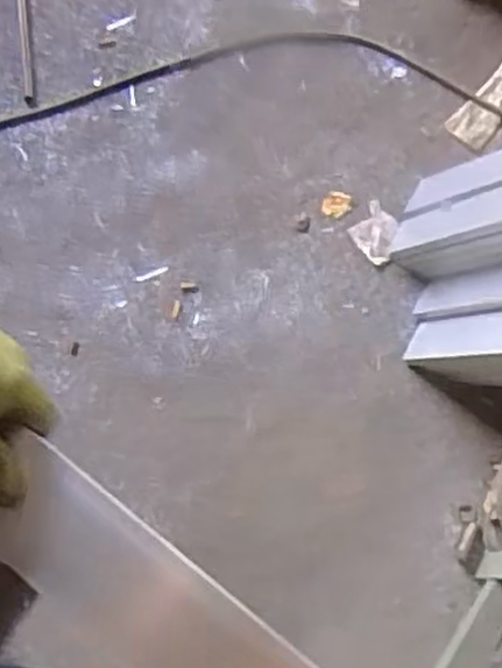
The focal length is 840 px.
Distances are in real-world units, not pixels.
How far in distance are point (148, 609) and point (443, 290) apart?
0.861 m

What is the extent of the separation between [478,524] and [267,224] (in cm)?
59.4

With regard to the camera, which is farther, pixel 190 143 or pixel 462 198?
pixel 190 143

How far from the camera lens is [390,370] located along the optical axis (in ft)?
4.516

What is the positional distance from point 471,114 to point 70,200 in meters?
0.725

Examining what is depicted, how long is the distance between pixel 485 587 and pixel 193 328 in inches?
23.65

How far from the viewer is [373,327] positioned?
55.34 inches

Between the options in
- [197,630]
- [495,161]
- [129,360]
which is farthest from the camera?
[129,360]

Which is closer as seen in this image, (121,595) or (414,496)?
(121,595)

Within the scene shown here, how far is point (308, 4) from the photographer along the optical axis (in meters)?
1.509

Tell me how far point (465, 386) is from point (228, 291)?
419 millimetres

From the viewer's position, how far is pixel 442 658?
50.21 inches

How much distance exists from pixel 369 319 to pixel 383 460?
0.766 feet

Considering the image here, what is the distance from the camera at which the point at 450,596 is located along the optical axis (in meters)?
1.293

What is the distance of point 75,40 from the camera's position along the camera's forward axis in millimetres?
1566

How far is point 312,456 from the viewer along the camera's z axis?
134.8 centimetres

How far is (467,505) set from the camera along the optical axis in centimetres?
131.1

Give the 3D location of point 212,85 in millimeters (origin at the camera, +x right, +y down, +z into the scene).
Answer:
(-70, -450, 1500)

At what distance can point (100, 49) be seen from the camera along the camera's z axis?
1.559m

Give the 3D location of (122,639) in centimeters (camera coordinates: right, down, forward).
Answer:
(-8.9, 21.2, 61.3)

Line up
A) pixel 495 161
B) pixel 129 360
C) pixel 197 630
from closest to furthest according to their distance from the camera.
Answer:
pixel 197 630, pixel 495 161, pixel 129 360

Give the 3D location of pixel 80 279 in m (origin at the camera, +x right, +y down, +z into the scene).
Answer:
(-0.288, -0.093, 1.440)

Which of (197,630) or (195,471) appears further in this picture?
(195,471)
